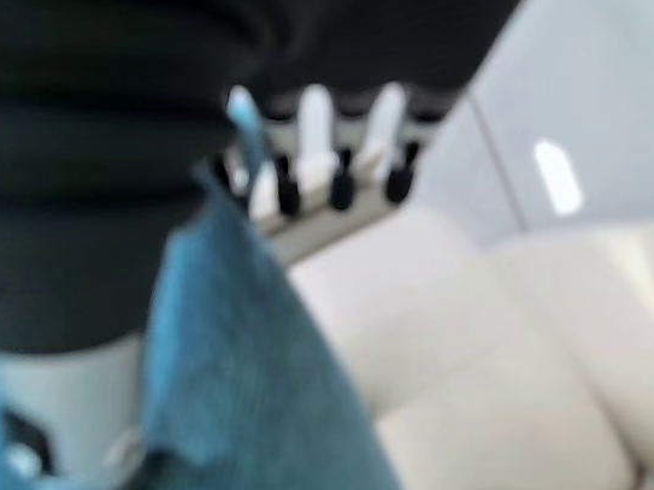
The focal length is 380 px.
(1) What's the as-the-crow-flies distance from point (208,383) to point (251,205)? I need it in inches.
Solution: Approx. 2.7 inches.
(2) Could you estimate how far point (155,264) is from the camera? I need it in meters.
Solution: Approx. 0.065 meters.
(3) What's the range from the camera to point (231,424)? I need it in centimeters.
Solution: Approx. 9.4 centimeters.
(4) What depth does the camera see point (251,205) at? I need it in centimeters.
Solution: Approx. 14.5 centimeters.
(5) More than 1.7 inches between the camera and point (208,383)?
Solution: Yes.
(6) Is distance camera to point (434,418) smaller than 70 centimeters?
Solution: Yes.
